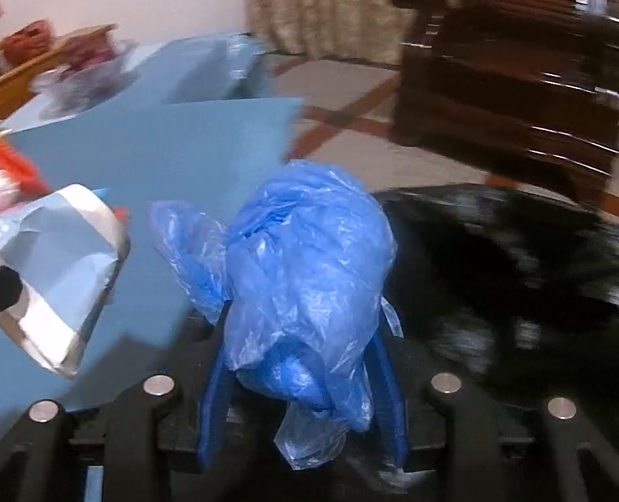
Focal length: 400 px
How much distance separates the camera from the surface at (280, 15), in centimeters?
I'd say 224.5 centimeters.

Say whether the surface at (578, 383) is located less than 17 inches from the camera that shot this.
Yep.

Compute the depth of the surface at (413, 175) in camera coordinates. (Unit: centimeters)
Its depth is about 125.0 centimeters.

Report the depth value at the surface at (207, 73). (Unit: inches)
It's roughly 33.8 inches from the lens.

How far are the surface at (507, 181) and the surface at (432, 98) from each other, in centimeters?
It comes to 36.9 centimeters.

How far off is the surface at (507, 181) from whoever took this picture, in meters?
1.170 meters, roughly.

